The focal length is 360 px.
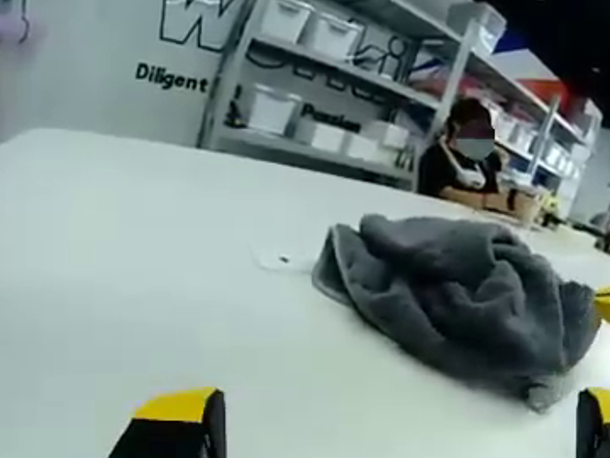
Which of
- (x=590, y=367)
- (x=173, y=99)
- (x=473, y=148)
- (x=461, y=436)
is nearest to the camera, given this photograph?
(x=461, y=436)

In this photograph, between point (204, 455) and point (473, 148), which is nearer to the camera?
point (204, 455)

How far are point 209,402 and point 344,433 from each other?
107 mm

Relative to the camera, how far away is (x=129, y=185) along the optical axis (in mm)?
480

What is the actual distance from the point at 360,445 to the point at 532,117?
14.949ft

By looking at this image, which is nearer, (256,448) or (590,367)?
(256,448)

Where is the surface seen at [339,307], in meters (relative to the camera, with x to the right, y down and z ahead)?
(0.030, 0.070, 0.316)

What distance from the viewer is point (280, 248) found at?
0.415 m

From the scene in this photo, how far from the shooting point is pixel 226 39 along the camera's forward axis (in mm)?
2261

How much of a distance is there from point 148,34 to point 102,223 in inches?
90.38

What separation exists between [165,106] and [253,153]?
754 millimetres

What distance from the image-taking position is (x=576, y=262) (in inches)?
34.56

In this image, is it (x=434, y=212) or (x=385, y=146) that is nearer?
(x=434, y=212)

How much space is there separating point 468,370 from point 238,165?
2.261 feet

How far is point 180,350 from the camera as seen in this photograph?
210 millimetres

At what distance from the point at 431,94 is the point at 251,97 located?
1759 mm

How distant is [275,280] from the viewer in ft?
1.103

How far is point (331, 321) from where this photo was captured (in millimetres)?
289

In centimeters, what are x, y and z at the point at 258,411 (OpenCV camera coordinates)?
(-3.0, 9.8, 17.9)

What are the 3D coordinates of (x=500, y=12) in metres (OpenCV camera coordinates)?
(1.883, -2.329, 2.870)

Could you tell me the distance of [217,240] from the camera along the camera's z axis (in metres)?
0.391

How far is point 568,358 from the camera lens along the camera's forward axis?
233 millimetres

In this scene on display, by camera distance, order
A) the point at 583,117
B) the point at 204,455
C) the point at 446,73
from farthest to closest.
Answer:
1. the point at 583,117
2. the point at 446,73
3. the point at 204,455
